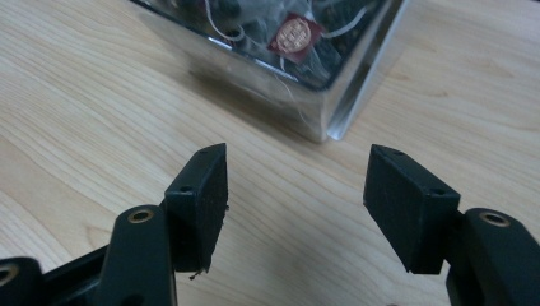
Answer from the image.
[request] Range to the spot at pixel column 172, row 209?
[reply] 2.7 inches
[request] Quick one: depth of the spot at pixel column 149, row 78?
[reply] 8.2 inches
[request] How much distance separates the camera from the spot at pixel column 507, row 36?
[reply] 10.9 inches
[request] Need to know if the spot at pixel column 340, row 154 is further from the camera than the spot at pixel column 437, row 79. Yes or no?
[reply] no
